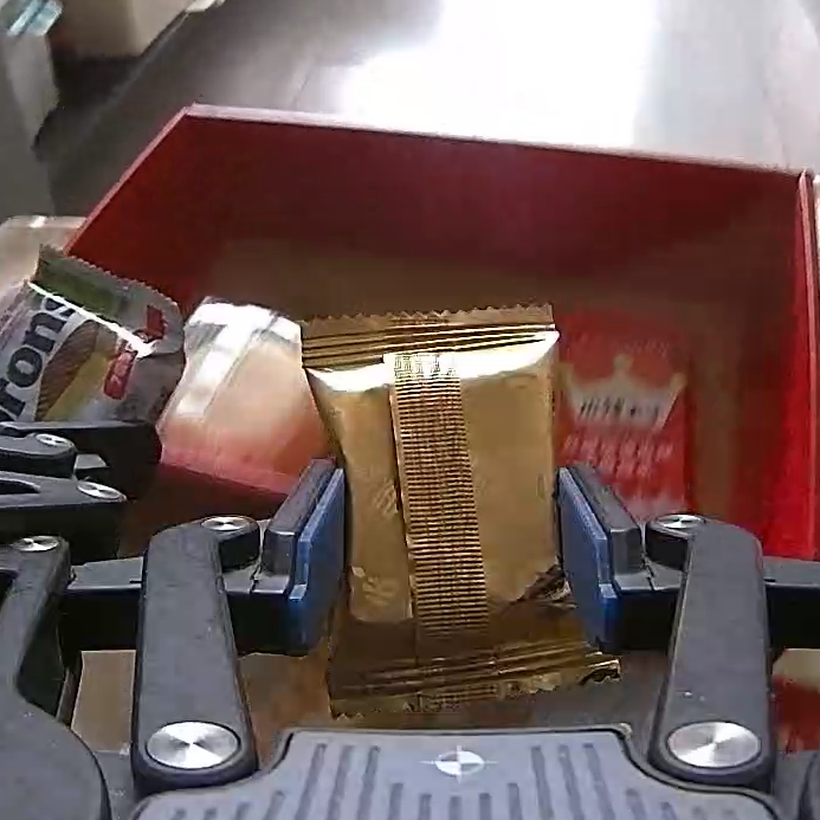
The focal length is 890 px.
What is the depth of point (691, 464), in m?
0.30
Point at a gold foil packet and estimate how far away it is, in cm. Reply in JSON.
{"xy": [444, 465], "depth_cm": 13.1}
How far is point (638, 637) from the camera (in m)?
0.09
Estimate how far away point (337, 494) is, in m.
0.12
